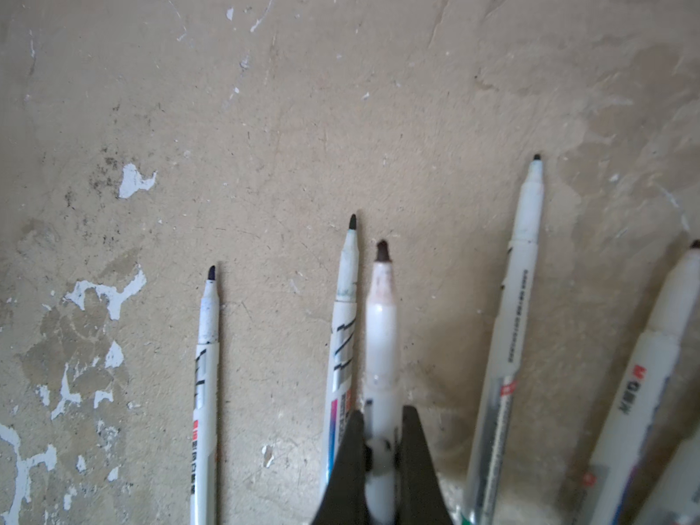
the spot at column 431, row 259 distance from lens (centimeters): 12.1
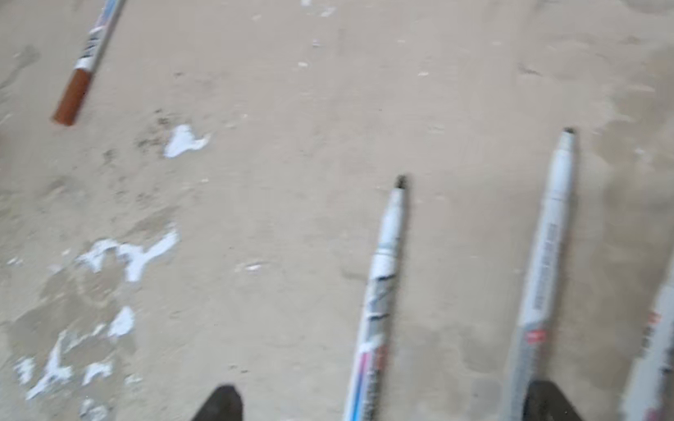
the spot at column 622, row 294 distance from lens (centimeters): 20.0
